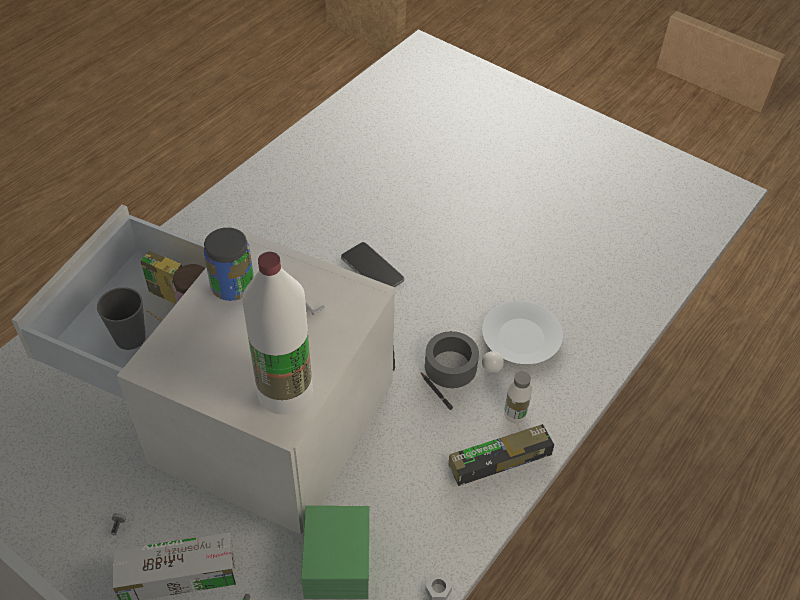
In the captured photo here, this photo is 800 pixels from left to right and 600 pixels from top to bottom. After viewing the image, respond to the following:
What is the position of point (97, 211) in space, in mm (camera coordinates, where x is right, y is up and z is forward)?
(-964, 282, 3045)

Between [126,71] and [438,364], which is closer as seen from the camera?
[438,364]

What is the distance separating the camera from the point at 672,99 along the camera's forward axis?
11.405 feet

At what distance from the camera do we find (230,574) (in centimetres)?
157.0

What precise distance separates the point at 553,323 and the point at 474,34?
2054mm

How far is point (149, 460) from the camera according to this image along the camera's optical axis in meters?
1.732

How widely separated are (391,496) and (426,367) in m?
0.282

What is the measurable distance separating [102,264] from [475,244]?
79.9 centimetres

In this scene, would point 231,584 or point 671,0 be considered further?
point 671,0

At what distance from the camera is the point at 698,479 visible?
246.9 centimetres

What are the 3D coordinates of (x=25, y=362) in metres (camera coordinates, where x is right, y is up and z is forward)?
(-0.740, -0.123, 1.888)

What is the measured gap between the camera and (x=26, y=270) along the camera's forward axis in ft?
9.444

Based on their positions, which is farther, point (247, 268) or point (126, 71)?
point (126, 71)

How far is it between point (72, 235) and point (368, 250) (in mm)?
1302

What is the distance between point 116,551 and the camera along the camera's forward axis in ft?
5.147

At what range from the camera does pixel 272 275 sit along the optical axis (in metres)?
1.288

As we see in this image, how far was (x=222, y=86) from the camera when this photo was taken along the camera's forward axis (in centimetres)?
346.7
